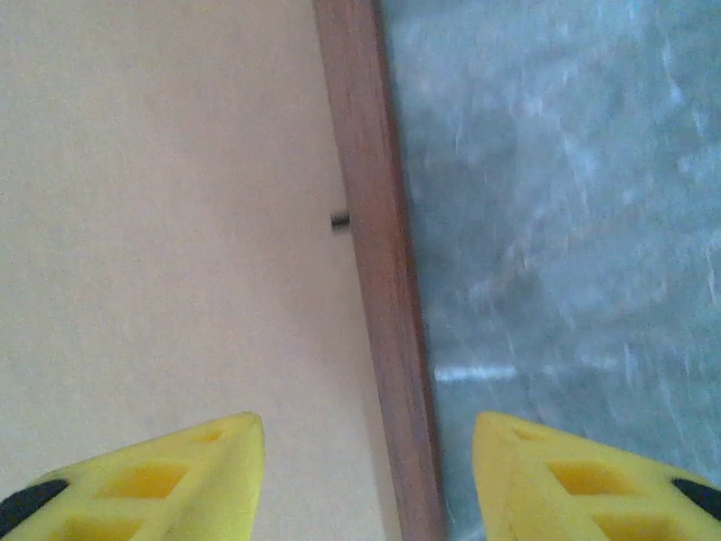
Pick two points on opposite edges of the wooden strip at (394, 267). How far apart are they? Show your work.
Real size ≈ 1.7 cm
Endpoints: (360, 273), (413, 265)
Size in pixels = sqrt((413 - 360)^2 + (273 - 265)^2) = 54 px
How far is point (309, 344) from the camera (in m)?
0.16
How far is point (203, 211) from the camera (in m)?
0.15
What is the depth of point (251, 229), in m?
0.15
